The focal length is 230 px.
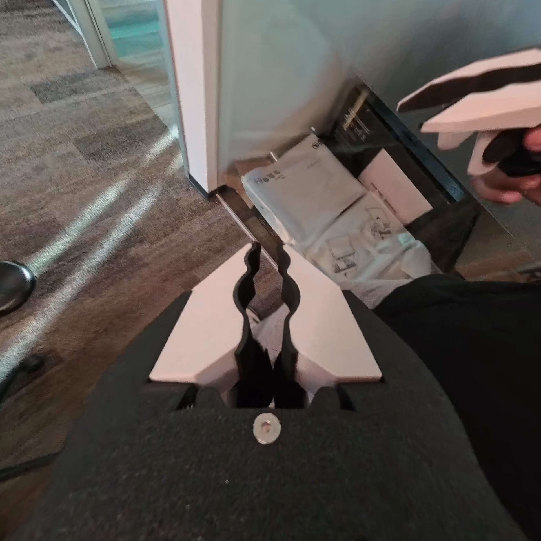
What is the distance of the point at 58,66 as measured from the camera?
4.502 feet

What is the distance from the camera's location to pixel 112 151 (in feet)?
4.22

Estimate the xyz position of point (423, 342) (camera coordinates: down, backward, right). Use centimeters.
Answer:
(6.8, -21.6, 14.6)

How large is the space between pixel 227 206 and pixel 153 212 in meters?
0.41

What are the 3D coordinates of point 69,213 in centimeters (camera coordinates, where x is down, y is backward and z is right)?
(-28.7, -113.5, -100.4)

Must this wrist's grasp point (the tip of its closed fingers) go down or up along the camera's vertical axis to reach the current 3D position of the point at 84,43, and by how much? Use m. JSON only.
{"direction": "up", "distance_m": 1.452}

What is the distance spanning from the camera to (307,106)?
48.24 inches

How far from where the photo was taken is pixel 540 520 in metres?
0.11

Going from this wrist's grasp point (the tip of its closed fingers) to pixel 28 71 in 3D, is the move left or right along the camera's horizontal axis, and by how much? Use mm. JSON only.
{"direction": "left", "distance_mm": 1403}

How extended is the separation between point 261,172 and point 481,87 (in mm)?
1115

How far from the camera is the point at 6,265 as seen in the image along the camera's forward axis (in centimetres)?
98.0

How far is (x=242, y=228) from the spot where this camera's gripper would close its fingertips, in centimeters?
121.7

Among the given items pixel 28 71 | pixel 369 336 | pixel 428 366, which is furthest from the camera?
pixel 28 71

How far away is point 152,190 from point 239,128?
609 millimetres

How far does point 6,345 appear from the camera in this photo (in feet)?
3.03

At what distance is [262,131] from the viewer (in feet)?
3.76

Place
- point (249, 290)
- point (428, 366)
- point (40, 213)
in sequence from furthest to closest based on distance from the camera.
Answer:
point (40, 213) → point (428, 366) → point (249, 290)

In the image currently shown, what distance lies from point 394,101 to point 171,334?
1.62 m

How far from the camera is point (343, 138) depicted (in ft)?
4.71

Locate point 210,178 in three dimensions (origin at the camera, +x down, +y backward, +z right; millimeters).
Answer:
(-480, -1187, -315)

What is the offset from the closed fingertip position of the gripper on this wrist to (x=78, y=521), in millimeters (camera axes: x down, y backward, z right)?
(56, 115, -32)

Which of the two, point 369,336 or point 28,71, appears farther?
point 28,71

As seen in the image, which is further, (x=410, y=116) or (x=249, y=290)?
(x=410, y=116)

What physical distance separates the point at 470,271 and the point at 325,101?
1.28 m

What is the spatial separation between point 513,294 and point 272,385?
251mm

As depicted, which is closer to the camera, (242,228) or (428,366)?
(428,366)

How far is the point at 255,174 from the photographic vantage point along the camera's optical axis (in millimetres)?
1158
